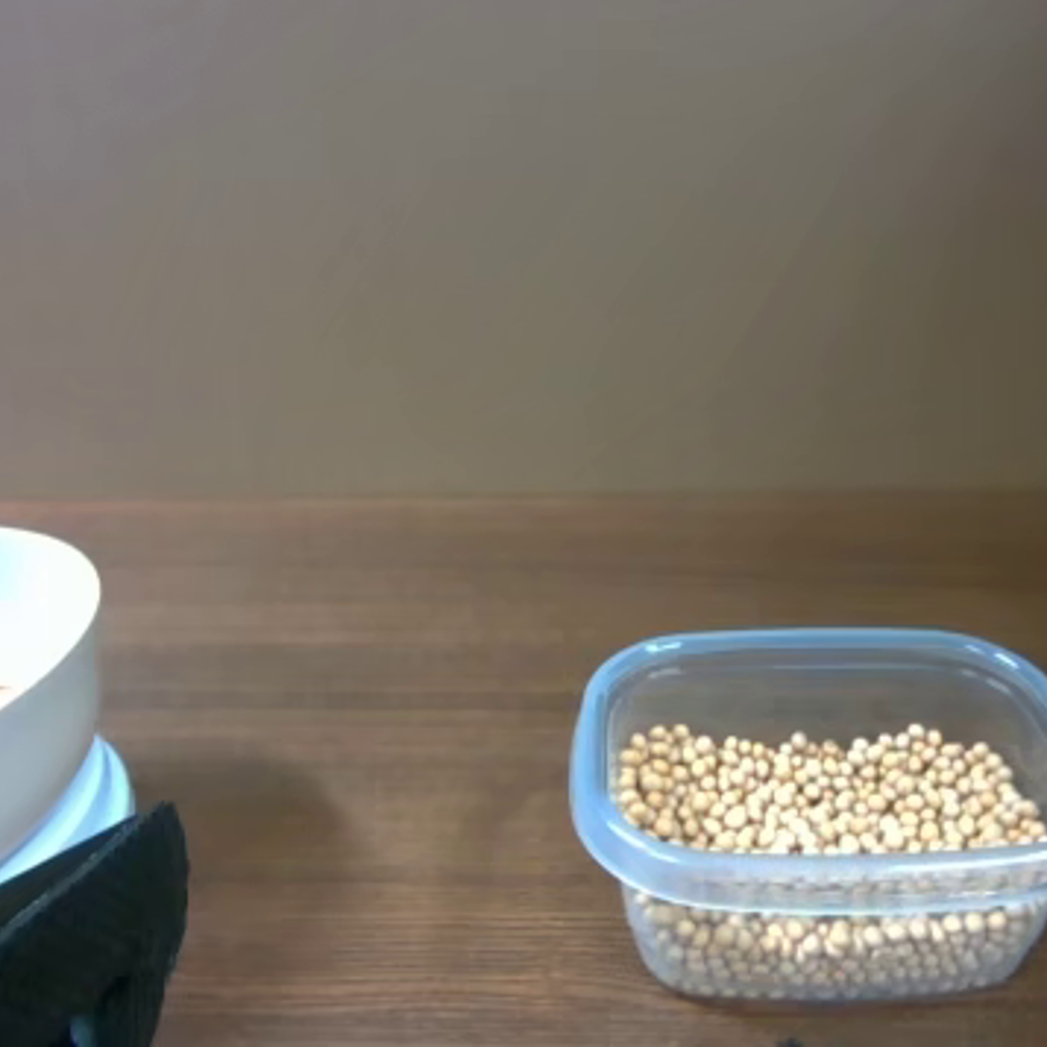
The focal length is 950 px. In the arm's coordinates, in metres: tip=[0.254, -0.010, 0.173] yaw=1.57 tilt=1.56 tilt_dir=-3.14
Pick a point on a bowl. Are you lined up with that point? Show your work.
Bowl: pixel (805, 928)
Where the gripper would land if it went straight down: below the picture
Gap right in the picture ≈ 0.044 m
Gap up in the picture ≈ 0.119 m
Picture right, in the arm's axes = (cos(yaw), sin(yaw)) = (cos(1.57), sin(1.57)) = (0.001, 1.000)
Picture up, in the arm's axes = (-sin(yaw), cos(yaw)) = (-1.000, 0.001)
Move = gap right × picture right + gap up × picture up = 0.044 × (0.001, 1.000) + 0.119 × (-1.000, 0.001) = (-0.119, 0.044) m
Target = tip + move = (0.254, -0.010) + (-0.119, 0.044) = (0.135, 0.034) m
Length of the move = √((-0.119)² + 0.044²) = 0.127 m
Lined up (within 0.02 m)? 0.127 ≥ 0.02, so no
